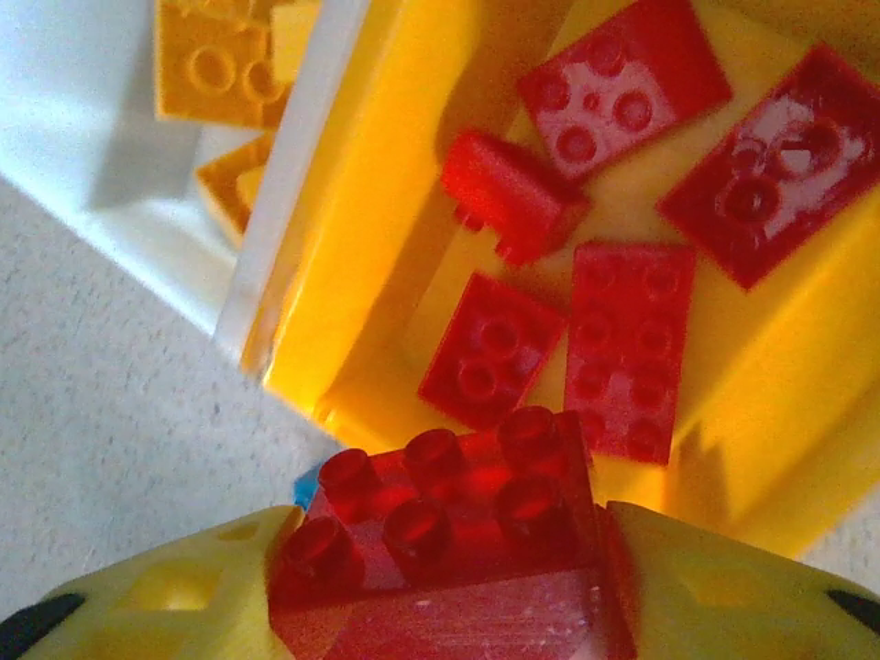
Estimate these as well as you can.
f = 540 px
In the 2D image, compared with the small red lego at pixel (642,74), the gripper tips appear lower.
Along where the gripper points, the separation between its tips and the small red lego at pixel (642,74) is 8 centimeters.
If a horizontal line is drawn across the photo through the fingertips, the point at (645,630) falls below it.
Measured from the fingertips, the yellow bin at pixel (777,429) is 8 centimeters away.
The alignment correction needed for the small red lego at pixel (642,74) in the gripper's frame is 5 centimeters to the right and 7 centimeters up.
